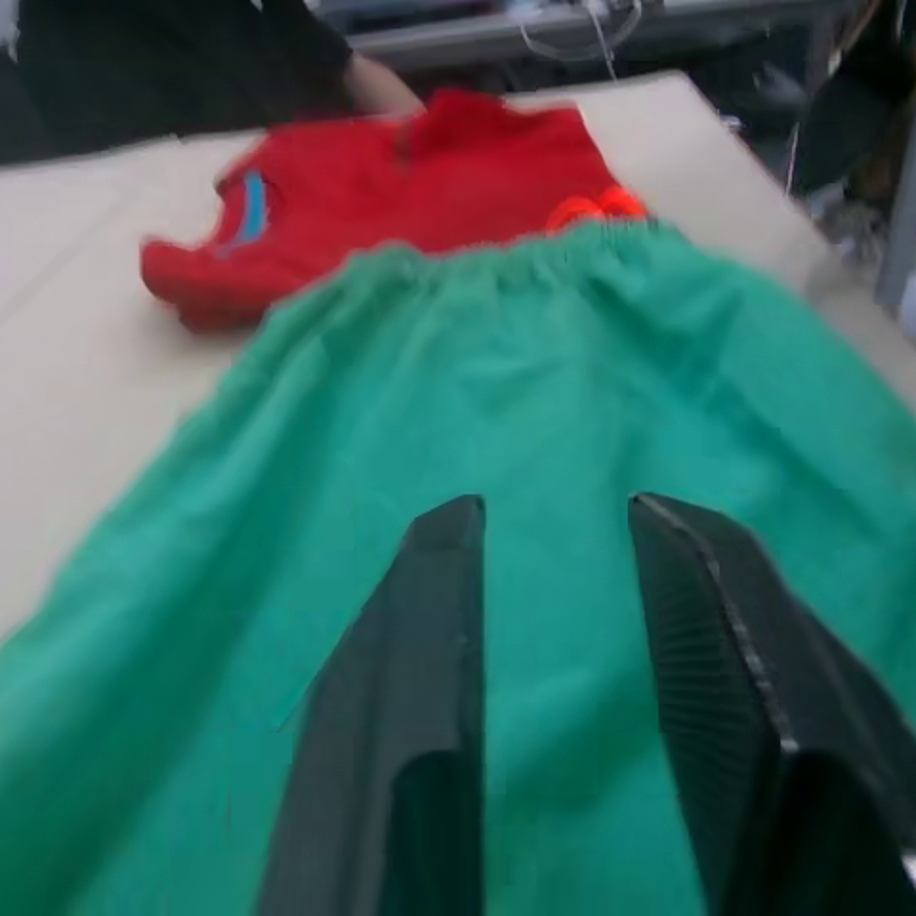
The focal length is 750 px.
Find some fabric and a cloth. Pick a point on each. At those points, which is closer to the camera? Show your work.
Fabric: pixel (579, 371), depth: about 23.4 cm
Cloth: pixel (117, 71), depth: about 84.4 cm
Comparison: 23.4 < 84.4
Answer: fabric
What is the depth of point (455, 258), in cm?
30.6
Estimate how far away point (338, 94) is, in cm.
88.4
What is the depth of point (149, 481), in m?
0.226
